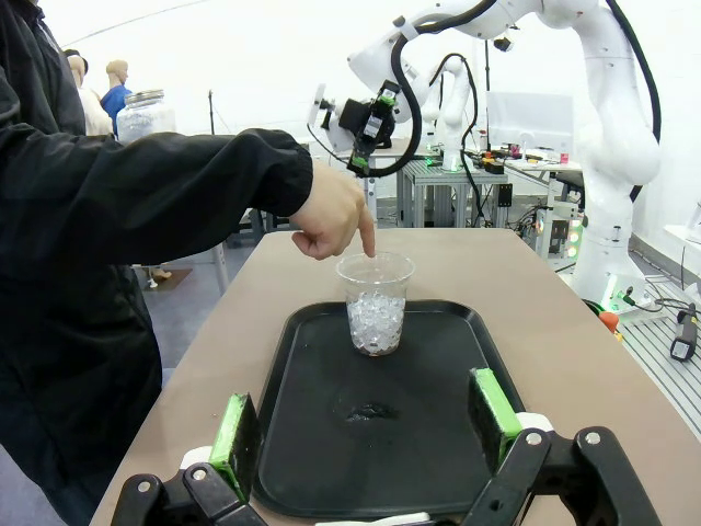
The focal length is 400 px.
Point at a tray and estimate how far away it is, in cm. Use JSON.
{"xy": [427, 384], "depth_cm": 42.2}
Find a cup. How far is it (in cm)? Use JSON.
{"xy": [376, 304], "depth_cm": 43.1}
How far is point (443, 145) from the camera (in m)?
2.48
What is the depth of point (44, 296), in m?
0.35
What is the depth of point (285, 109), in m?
3.76
